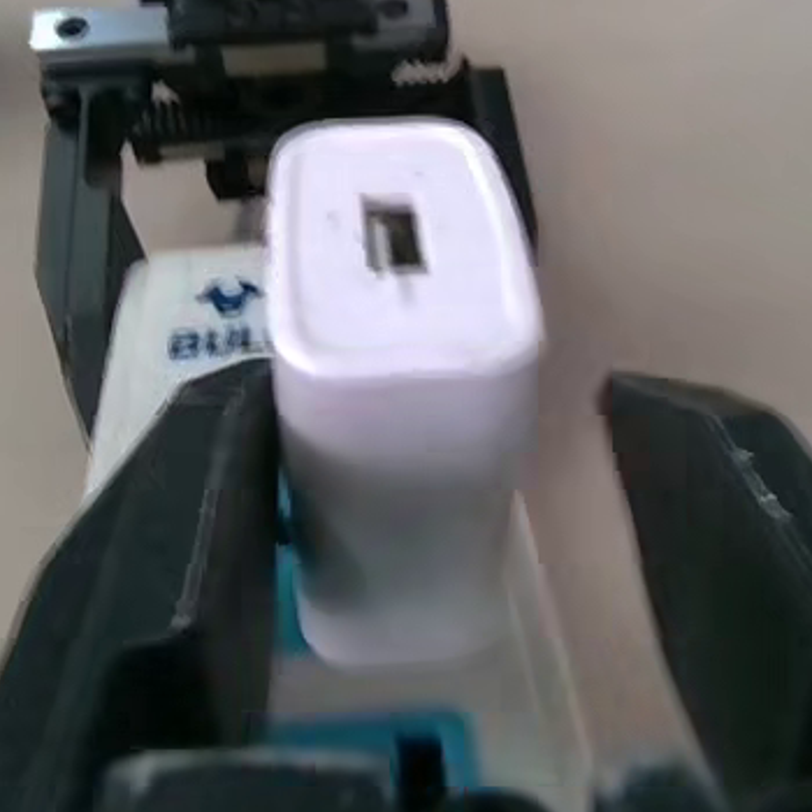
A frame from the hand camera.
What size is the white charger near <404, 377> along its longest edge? About 0.062 m
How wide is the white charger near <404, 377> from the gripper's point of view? About 0.025 m
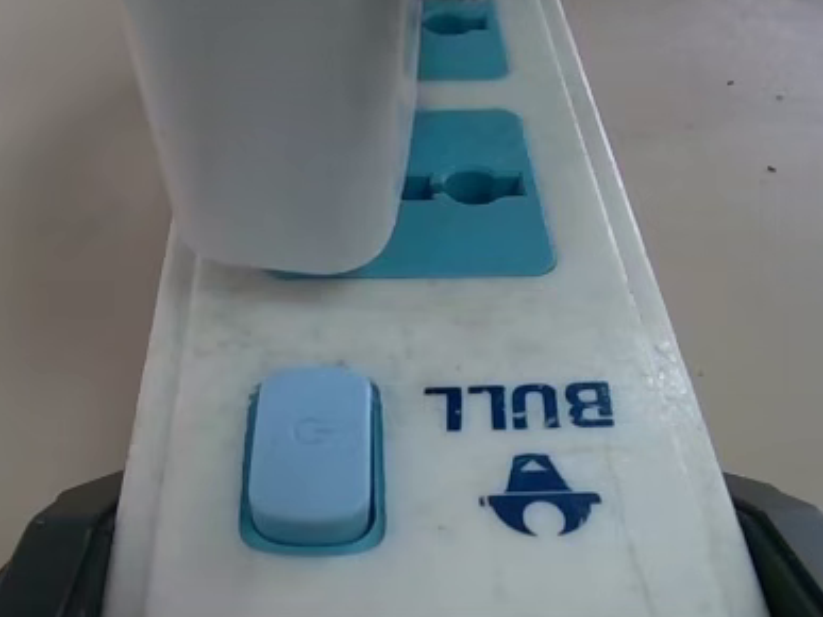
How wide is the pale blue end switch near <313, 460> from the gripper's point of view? About 0.011 m
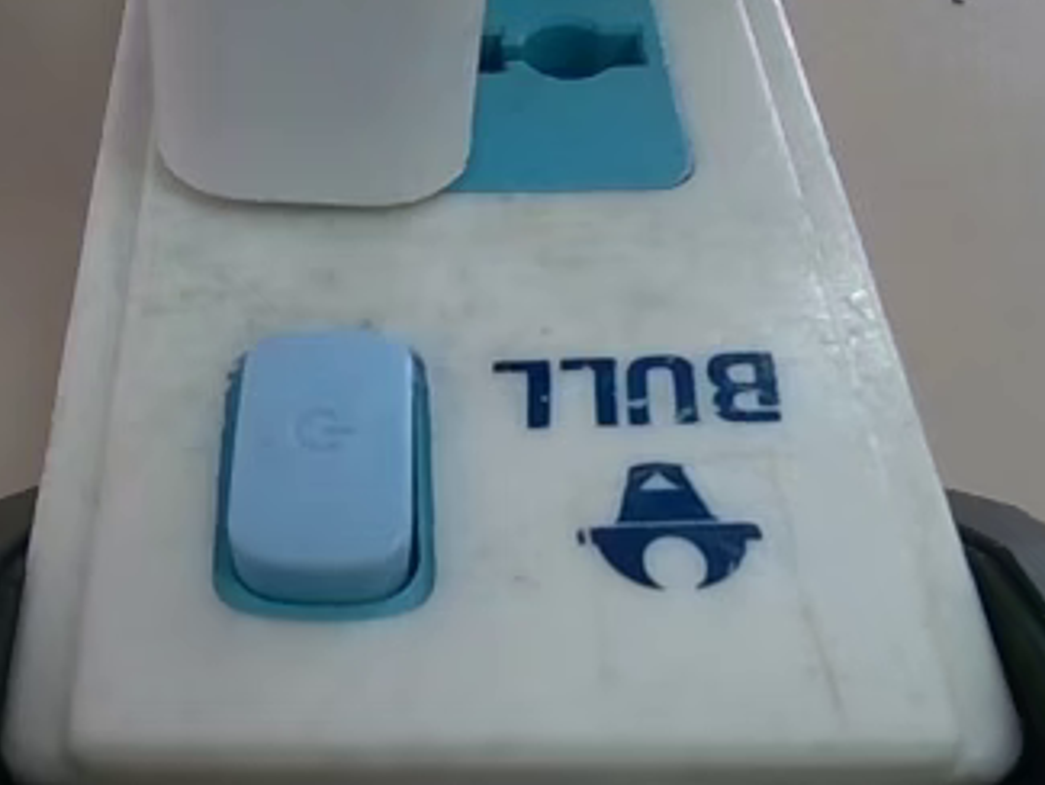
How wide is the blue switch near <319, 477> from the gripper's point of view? About 0.013 m
